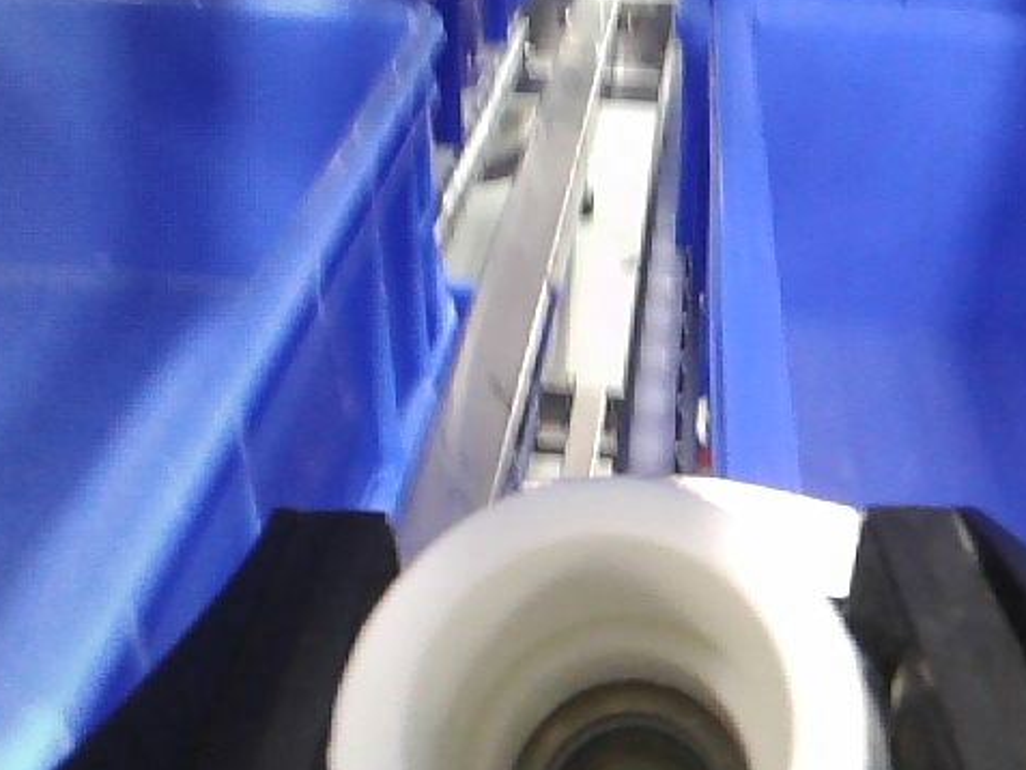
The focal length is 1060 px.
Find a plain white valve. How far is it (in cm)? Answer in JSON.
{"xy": [614, 663], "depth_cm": 10.3}
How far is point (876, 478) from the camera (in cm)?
46.2
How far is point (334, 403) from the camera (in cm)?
35.7
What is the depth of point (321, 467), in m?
0.348
